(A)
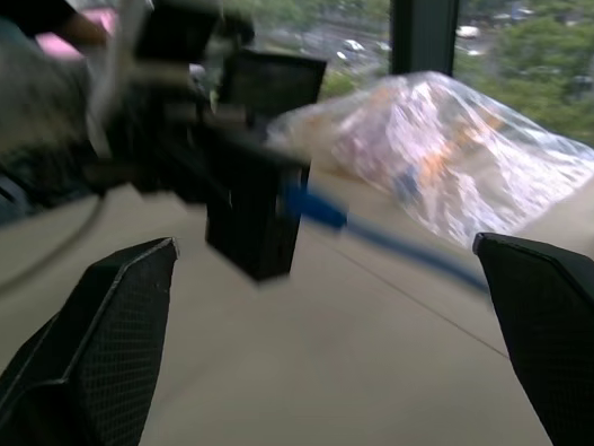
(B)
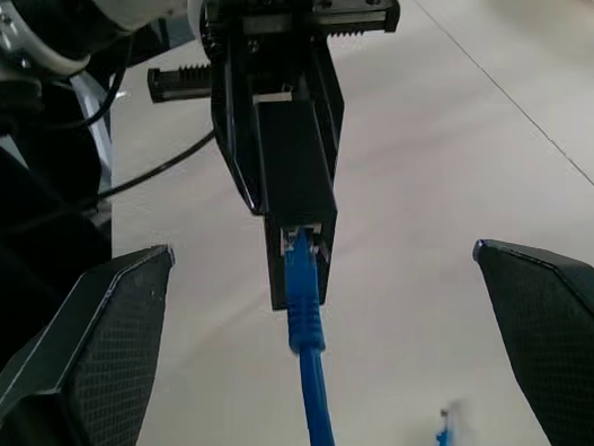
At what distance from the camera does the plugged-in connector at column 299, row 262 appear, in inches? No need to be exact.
4 inches
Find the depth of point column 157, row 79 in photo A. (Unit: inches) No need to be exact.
9 inches
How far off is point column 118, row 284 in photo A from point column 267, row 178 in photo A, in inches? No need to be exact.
4 inches
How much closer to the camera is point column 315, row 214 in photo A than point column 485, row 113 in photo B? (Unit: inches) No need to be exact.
8 inches
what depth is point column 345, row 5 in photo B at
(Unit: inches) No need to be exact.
7 inches
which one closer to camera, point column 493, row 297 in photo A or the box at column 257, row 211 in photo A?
Point column 493, row 297 in photo A
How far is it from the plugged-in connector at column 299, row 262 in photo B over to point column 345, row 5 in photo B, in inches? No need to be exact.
4 inches
